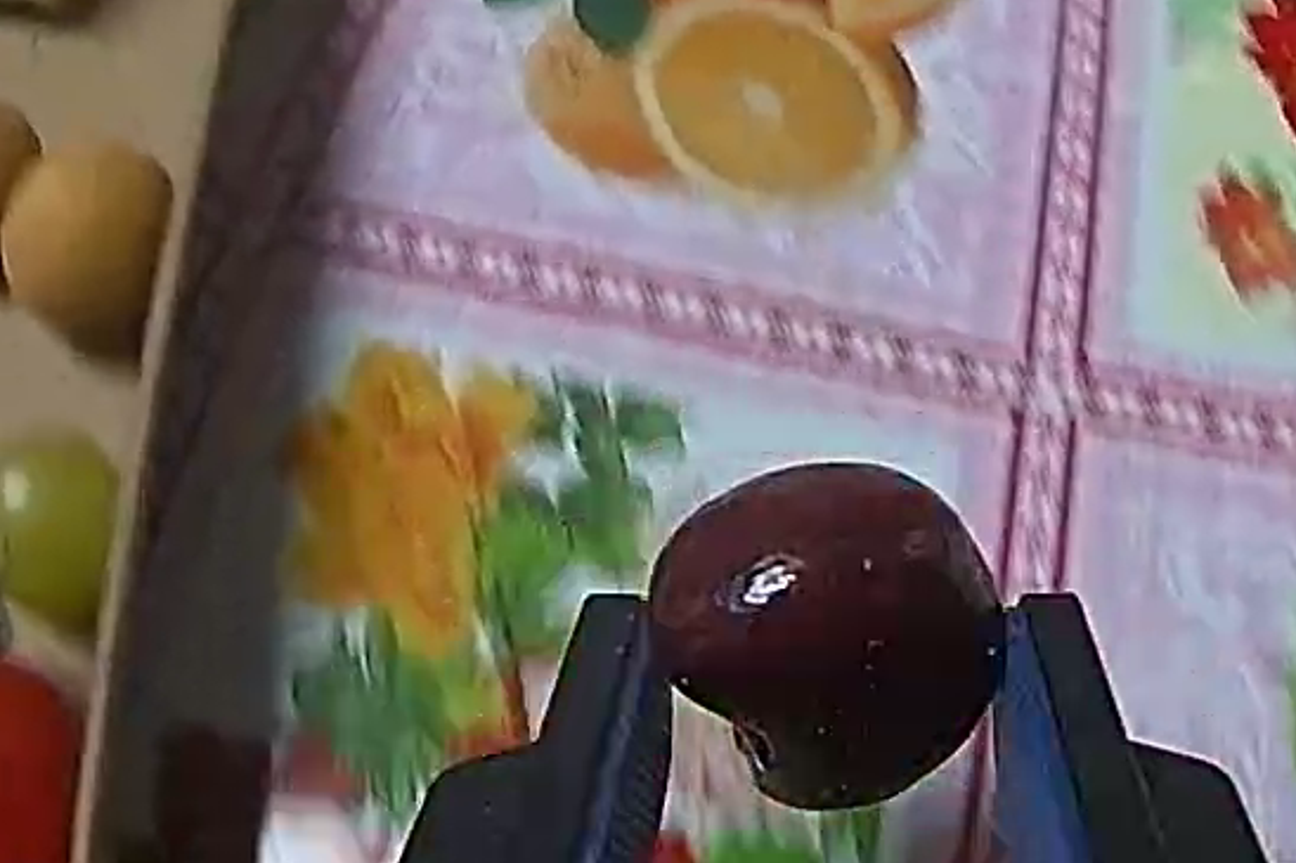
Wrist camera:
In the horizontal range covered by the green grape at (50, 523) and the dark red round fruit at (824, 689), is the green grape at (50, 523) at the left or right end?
left
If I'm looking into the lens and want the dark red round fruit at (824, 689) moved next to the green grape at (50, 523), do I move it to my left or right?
right
